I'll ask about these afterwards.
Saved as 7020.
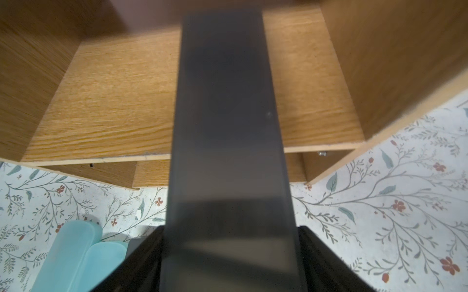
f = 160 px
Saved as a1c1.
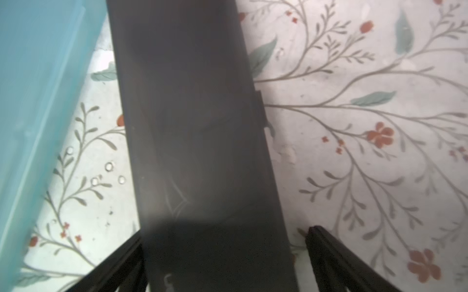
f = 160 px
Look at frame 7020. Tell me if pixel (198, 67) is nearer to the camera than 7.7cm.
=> No.
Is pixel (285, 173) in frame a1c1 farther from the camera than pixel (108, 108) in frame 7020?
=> No.
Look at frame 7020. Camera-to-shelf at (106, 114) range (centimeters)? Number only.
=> 16.6
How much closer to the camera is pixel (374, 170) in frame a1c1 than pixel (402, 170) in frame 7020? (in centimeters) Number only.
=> 16.2
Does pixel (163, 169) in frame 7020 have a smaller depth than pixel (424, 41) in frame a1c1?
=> No.
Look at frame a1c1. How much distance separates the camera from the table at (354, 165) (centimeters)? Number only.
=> 10.2
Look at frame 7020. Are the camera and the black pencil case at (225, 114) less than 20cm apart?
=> Yes.
